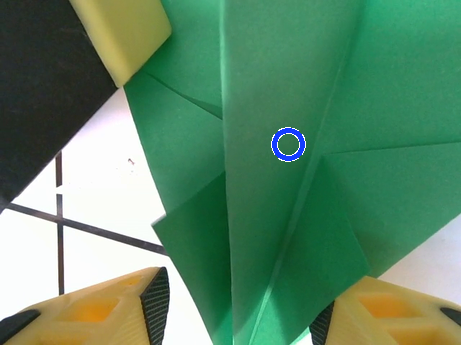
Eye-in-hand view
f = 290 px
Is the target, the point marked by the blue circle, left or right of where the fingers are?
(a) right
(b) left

(a) right

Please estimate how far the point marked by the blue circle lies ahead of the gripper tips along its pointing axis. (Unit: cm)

1.5 centimeters

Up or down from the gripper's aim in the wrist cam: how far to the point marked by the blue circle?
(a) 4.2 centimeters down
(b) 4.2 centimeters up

(b) 4.2 centimeters up

